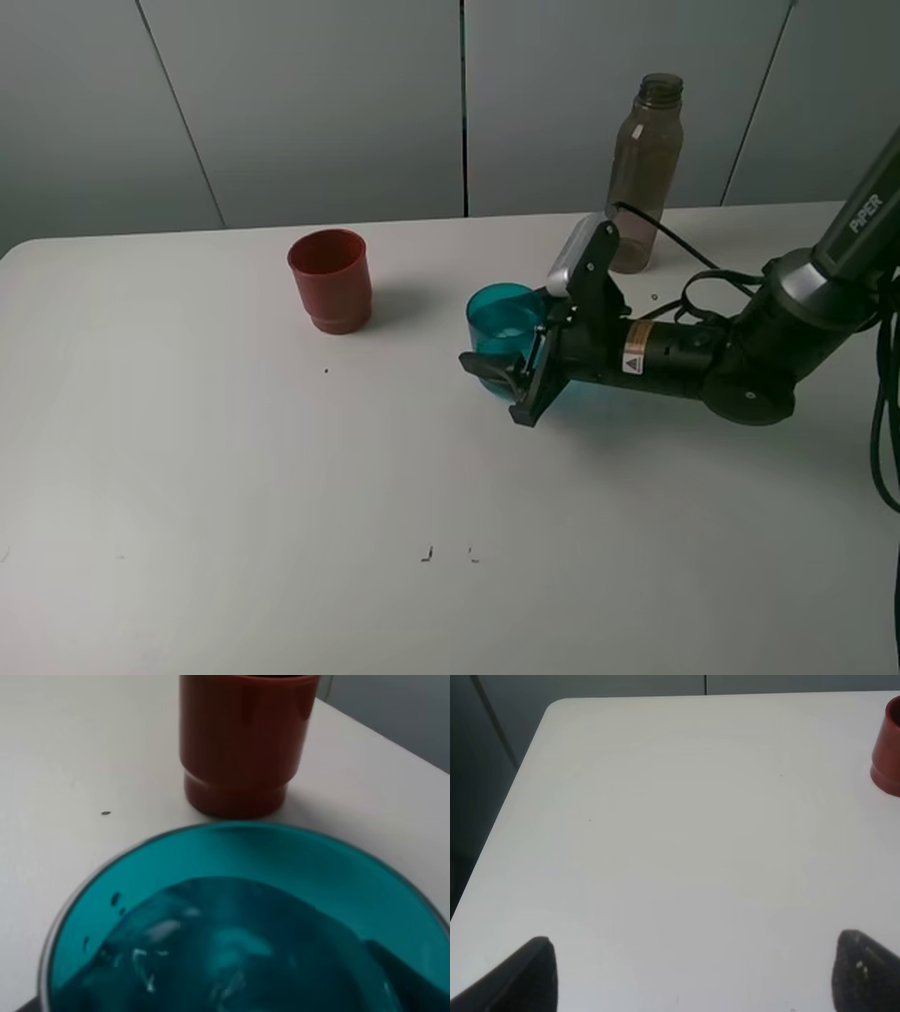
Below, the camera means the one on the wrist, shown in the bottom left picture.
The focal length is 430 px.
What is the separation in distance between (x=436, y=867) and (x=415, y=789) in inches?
3.42

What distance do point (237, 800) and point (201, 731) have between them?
0.05m

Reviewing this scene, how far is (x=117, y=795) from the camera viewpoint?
272 mm

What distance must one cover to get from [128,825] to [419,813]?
19.4 centimetres

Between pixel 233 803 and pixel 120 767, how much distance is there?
9.0 centimetres

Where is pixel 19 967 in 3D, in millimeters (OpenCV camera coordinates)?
(-82, 50, 173)

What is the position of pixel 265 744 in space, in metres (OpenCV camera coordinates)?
(0.022, -0.055, 0.238)

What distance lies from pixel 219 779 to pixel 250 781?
0.02 m

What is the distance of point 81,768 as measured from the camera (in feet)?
0.96

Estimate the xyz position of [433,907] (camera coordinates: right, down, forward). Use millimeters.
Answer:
(110, 34, 227)

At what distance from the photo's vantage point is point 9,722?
336 mm

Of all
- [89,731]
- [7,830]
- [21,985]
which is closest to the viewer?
[21,985]

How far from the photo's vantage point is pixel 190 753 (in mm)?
250

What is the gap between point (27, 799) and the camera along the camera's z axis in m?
0.26

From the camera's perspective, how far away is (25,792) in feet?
0.87

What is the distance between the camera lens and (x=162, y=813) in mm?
263

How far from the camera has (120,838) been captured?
0.24 m

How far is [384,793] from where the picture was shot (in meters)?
0.31

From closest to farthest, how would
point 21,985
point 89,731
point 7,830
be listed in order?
point 21,985
point 7,830
point 89,731

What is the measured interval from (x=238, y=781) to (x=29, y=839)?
0.393 feet

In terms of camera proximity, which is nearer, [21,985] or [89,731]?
[21,985]

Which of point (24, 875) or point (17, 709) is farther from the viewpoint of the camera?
point (17, 709)
